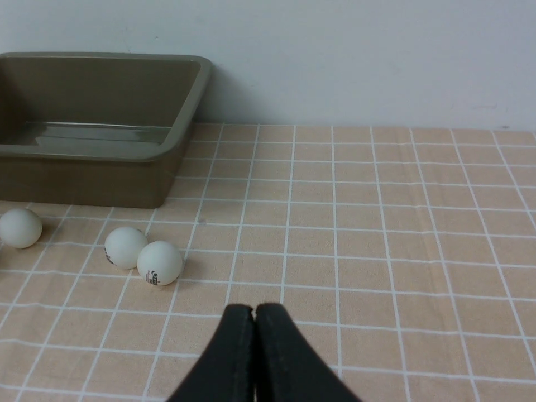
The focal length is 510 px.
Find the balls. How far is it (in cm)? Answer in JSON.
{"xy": [159, 262], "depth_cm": 44.2}
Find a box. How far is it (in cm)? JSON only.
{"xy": [53, 151], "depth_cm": 48.7}
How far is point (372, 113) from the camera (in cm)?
63.8
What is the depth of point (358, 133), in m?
0.64
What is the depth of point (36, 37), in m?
0.65
